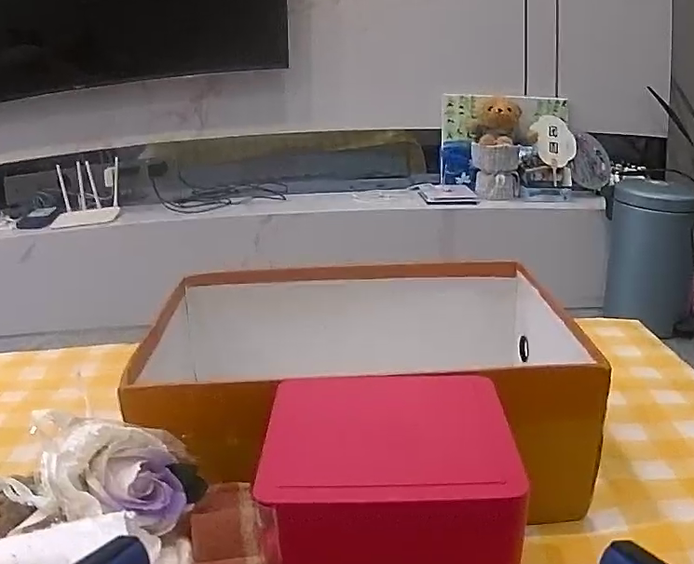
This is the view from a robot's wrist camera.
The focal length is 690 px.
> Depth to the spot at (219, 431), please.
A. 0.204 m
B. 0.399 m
B
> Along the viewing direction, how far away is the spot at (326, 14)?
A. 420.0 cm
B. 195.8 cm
B
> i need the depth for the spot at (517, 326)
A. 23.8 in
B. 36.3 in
A
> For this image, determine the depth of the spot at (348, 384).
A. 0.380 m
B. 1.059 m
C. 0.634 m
A
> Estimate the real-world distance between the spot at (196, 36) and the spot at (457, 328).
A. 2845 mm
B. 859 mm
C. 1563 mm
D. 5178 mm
C
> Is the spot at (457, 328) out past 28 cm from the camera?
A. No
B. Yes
B
